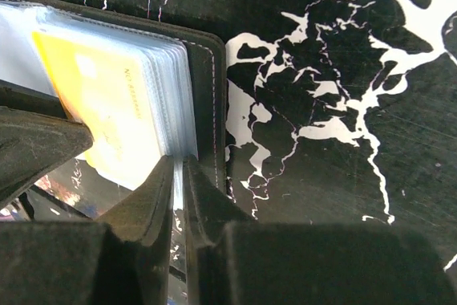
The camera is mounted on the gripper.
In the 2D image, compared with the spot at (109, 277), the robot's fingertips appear higher.
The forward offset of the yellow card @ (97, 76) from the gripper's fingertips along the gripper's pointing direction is 1.5 centimeters.
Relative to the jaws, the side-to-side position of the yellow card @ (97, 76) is 2.4 centimeters left.
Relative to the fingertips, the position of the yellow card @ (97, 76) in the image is higher.
